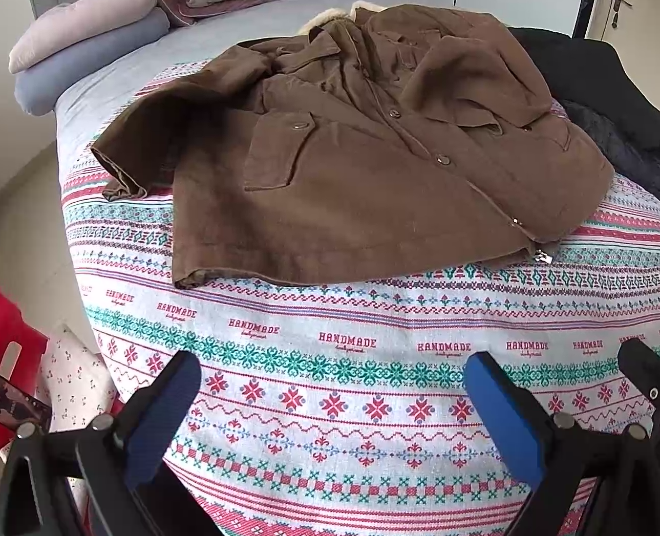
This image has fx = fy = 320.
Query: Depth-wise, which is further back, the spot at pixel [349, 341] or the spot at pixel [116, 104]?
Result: The spot at pixel [116, 104].
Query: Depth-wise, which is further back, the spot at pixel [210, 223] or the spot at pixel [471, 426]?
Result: The spot at pixel [210, 223].
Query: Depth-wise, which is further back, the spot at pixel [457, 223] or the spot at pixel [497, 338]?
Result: The spot at pixel [457, 223].
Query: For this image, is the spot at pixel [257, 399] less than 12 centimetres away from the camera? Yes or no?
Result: No.
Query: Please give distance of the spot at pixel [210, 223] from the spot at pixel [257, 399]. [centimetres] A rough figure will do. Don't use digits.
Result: Fourteen centimetres.
